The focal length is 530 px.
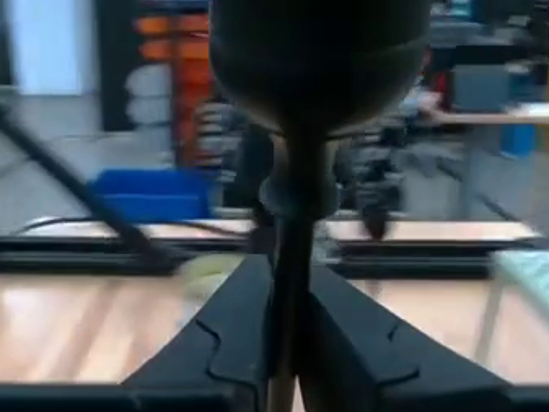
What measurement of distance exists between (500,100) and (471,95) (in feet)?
0.37

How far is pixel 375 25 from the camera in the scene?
68 millimetres

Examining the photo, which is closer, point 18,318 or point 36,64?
point 18,318

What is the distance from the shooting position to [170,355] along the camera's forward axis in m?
0.07

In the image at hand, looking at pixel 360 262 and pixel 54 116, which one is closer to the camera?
pixel 360 262

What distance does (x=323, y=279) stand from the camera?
0.09m

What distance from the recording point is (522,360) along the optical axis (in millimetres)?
491

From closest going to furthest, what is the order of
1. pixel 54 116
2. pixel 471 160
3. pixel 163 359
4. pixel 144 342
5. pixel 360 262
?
1. pixel 163 359
2. pixel 144 342
3. pixel 360 262
4. pixel 471 160
5. pixel 54 116

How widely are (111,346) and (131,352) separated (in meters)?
0.02

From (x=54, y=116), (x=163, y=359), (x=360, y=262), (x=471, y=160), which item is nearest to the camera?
(x=163, y=359)

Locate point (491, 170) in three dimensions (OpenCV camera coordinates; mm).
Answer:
(1587, -269, 4063)

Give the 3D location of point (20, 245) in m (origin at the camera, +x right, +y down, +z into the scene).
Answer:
(-0.329, 0.051, 0.657)

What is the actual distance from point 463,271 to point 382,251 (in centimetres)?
9.3

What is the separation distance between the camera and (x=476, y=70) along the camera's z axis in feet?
6.85

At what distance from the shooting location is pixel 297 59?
6.9cm

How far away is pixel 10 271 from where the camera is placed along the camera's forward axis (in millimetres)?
622

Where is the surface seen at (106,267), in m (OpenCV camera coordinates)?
(-0.202, 0.074, 0.621)

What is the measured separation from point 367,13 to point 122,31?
3.82 meters

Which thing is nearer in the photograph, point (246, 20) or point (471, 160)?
point (246, 20)

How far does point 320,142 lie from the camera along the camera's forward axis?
0.08 meters

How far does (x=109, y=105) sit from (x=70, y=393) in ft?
12.95

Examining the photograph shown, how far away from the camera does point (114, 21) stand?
11.596ft

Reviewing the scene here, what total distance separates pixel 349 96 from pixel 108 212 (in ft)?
1.87
